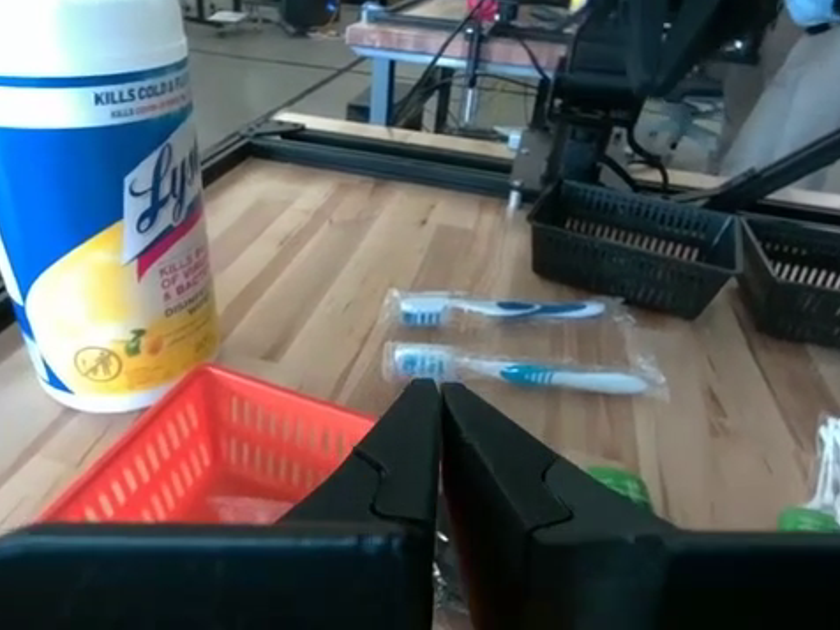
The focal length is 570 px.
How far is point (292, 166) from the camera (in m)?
0.65
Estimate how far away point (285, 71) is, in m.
4.19
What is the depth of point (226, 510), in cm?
25.8
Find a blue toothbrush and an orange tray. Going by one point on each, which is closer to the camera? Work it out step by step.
Blue toothbrush: at (419, 359), depth ≈ 36.2 cm
Orange tray: at (233, 438), depth ≈ 28.3 cm
Depths: 28.3 < 36.2
Closer: orange tray
